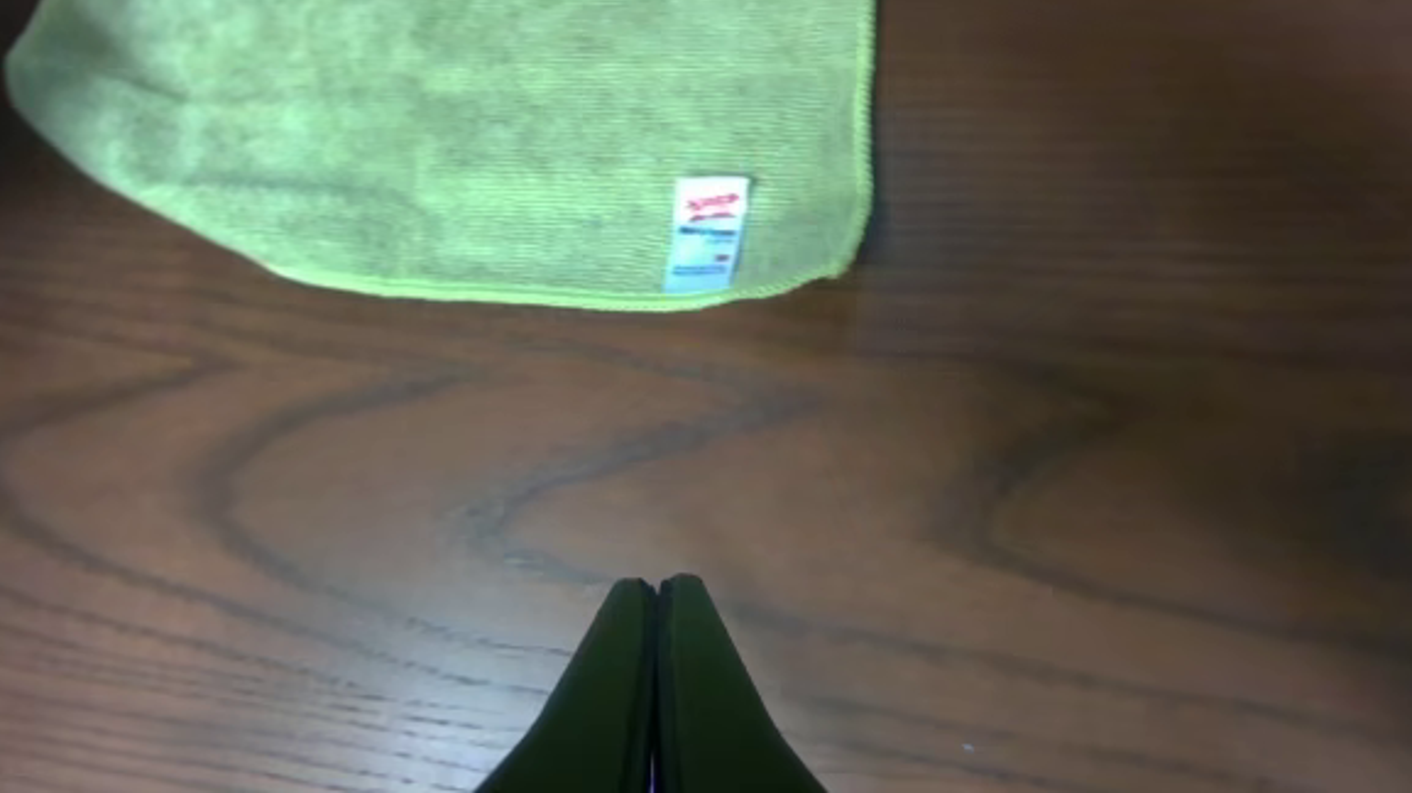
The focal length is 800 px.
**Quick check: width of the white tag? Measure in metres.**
0.02 meters.

